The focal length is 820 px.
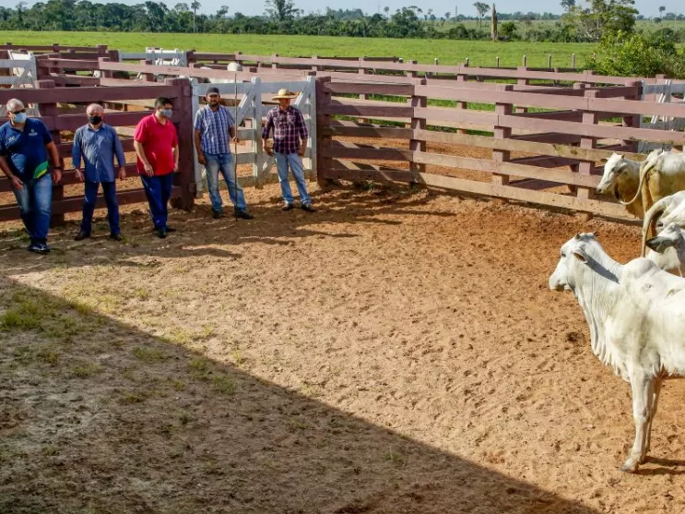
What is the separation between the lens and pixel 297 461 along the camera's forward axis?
221 inches

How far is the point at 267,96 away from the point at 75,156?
24.0 ft

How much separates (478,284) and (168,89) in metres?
5.93

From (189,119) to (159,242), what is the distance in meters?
2.57

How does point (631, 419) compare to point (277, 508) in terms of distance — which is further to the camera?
point (631, 419)

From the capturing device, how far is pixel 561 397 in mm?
6561

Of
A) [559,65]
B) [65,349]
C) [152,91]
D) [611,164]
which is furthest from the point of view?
[559,65]

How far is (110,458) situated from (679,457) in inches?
153

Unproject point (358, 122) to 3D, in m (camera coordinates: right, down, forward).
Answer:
(0.39, -3.31, 20.12)

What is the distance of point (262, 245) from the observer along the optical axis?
1102cm

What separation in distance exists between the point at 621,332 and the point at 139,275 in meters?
6.07

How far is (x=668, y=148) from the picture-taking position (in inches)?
503

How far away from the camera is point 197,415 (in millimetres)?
6263

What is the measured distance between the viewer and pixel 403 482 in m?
5.35

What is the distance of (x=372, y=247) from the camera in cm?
1096

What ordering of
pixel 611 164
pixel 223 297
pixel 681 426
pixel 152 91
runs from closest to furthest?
pixel 681 426 → pixel 223 297 → pixel 611 164 → pixel 152 91

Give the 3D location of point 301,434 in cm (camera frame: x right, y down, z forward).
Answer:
(-30, 129, 602)

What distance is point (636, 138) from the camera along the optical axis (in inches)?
442

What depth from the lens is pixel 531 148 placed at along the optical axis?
12390mm

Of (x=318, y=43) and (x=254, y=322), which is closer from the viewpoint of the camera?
(x=254, y=322)

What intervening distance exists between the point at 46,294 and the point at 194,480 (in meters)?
4.30

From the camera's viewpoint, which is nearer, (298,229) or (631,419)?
(631,419)

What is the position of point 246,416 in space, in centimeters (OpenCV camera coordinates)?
(-72, 120, 627)
